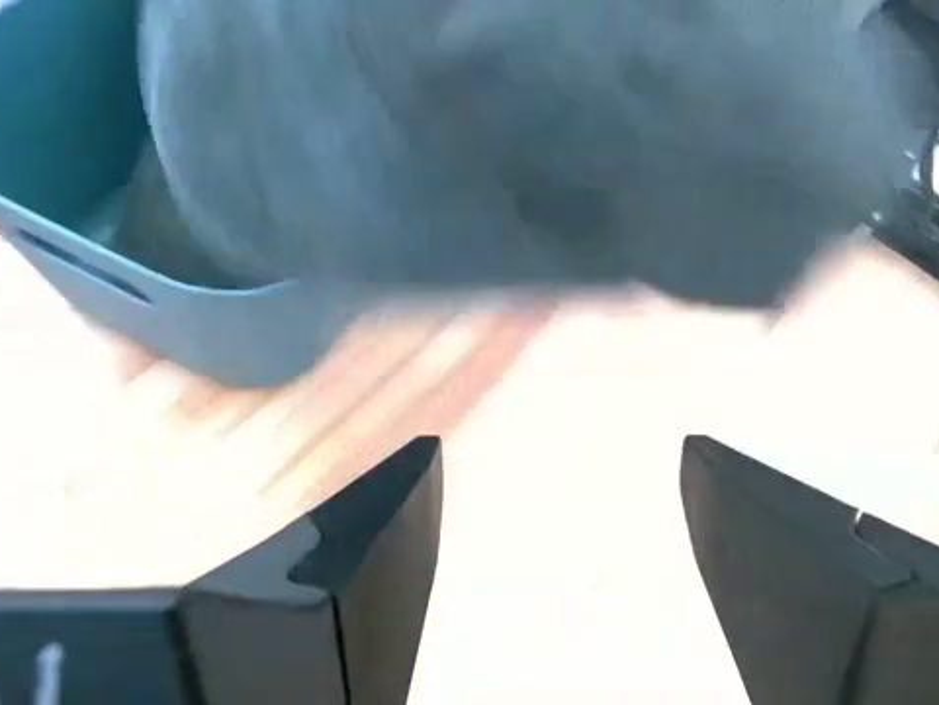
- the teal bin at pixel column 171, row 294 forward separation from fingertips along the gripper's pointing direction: 5.4 inches
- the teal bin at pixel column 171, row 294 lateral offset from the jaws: Left by 5.5 inches
